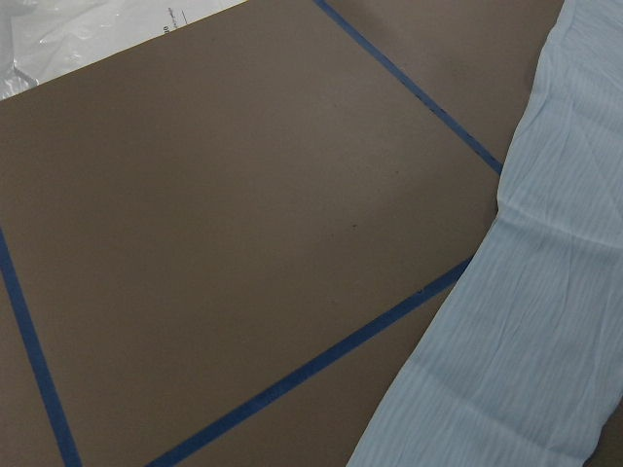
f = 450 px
Q: Now determine: the point at (335,105) or the point at (376,442), which is farther from the camera? Reply in plain English.
A: The farther one is the point at (335,105).
Q: Depth to the point at (603,209), please. Measure in centimeters. Reply in plain English.
A: The depth is 38.2cm.
Q: How far is it from the point at (335,105) over to the point at (234,416) in centimeters? Reply in plain English.
A: About 29.8cm.
Q: Tell me the distance between the camera and the point at (600,190). Measure in centimeters. Reply in plain English.
A: It's 39.2cm away.
